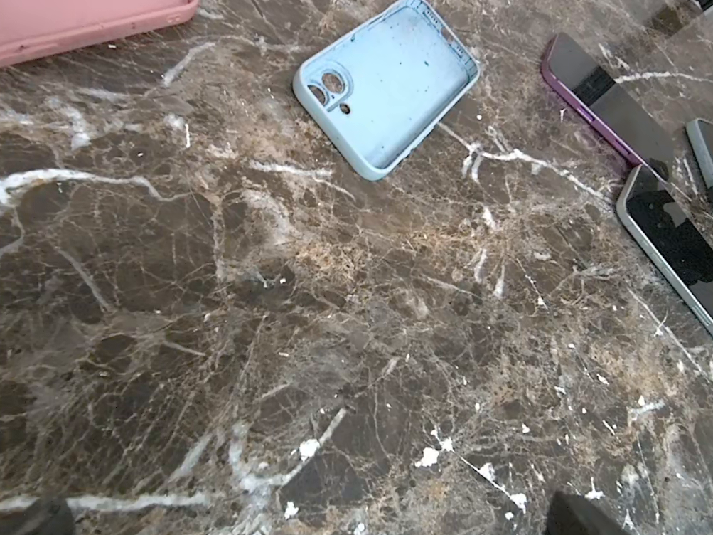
Which side border of the image, left or right, has more space between it and the light-edged phone at pixel [684, 255]?
left
If the photo were rotated 90 degrees clockwise, which would be further left: the purple phone at pixel [603, 99] or the light-edged phone at pixel [684, 255]?
the light-edged phone
